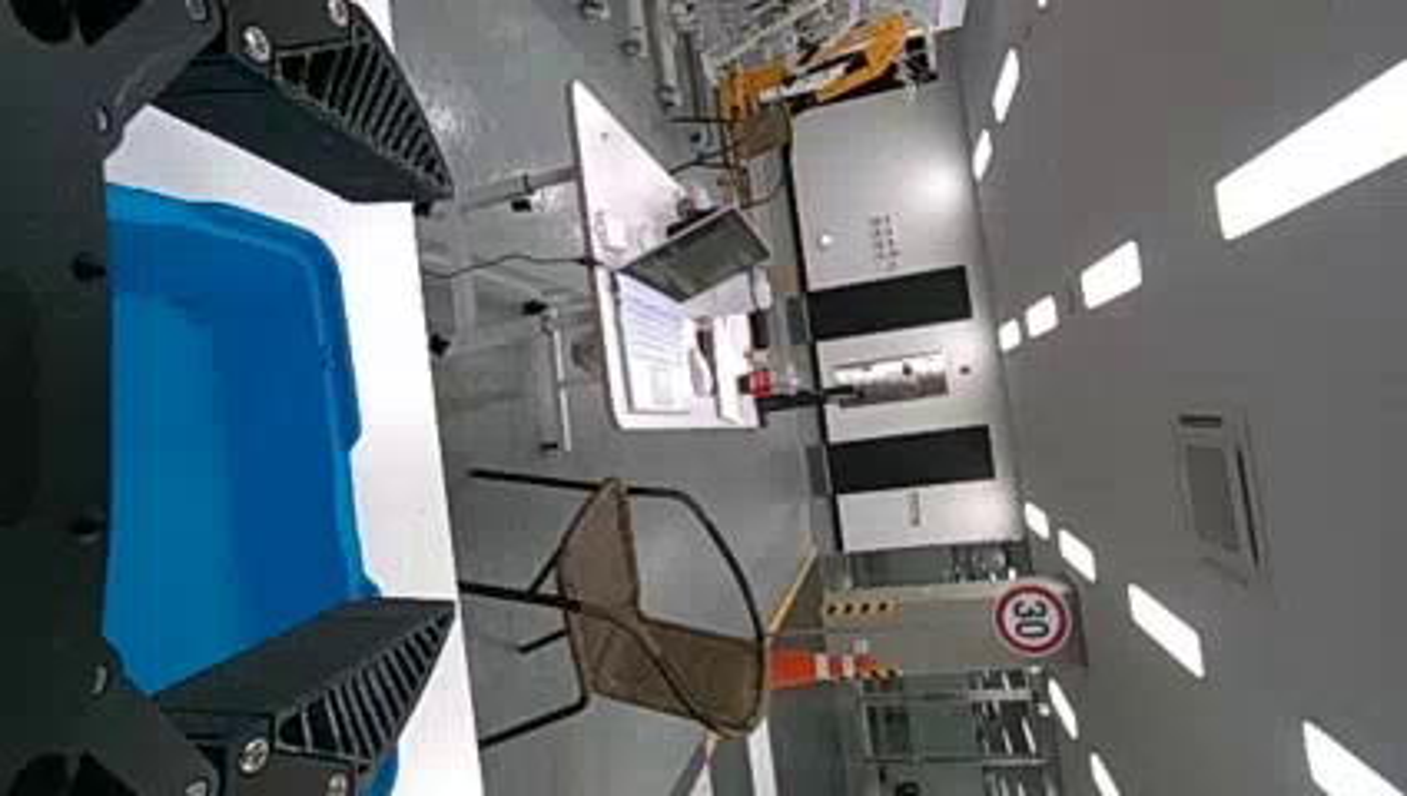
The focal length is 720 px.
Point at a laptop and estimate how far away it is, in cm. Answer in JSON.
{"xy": [705, 257], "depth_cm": 135.3}
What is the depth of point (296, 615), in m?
0.40
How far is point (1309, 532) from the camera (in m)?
3.04
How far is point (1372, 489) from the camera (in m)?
2.61
